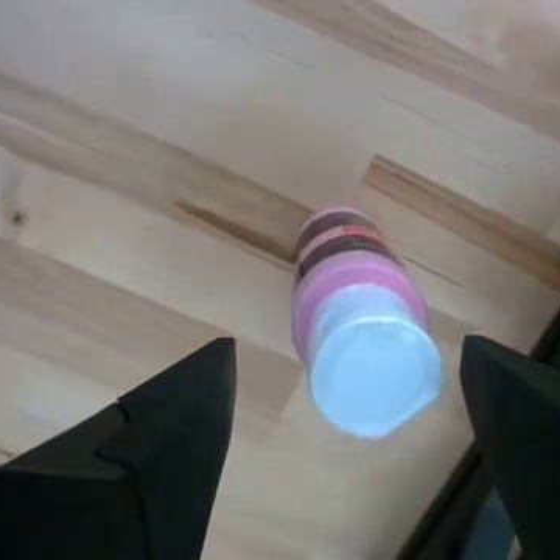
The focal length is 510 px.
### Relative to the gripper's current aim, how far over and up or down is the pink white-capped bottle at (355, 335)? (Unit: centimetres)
About 0.3 cm left and 1.1 cm up.

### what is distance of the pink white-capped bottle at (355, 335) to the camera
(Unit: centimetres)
9.7 cm, roughly.

